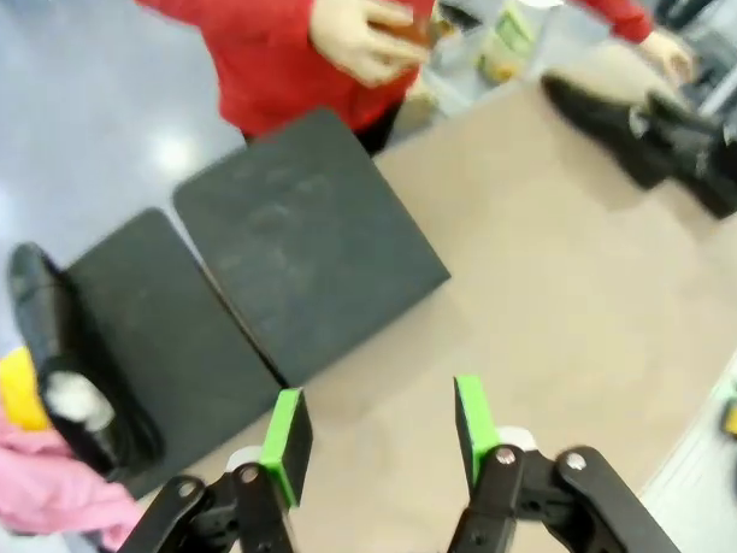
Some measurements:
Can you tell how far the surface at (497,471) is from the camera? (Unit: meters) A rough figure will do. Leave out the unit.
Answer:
0.09
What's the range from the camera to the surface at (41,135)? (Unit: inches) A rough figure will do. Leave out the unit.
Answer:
68
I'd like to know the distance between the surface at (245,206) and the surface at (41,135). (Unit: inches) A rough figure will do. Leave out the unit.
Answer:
83
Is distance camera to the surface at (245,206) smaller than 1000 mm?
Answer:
Yes.
